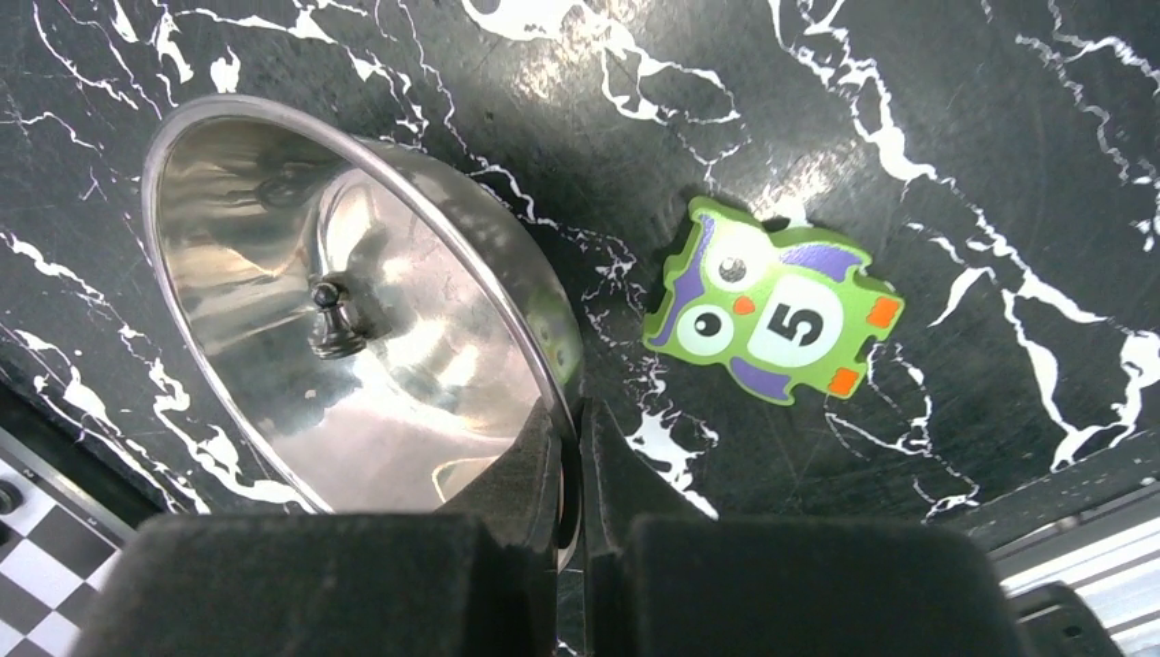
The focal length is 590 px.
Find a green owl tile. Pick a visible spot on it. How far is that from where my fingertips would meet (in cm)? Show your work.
Where the fingertips would meet: pixel (574, 414), depth ~ 14.9 cm
Green owl tile: pixel (774, 308), depth ~ 17.9 cm
Forward = object depth - fingertip depth = 17.9 - 14.9 = 3.0 cm
Right of the fingertips ~ 6.0 cm
Down from the fingertips ~ -2.8 cm
Total distance = sqrt(forward**2 + right**2 + down**2) = sqrt(3.0**2 + 6.0**2 + (-2.8)**2) = 7.3 cm
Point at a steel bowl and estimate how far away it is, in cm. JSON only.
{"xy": [368, 301], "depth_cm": 18.9}
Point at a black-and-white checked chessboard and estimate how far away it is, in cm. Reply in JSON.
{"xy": [62, 550], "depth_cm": 26.5}
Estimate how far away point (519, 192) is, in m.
0.193
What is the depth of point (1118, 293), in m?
0.183
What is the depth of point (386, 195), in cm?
16.2
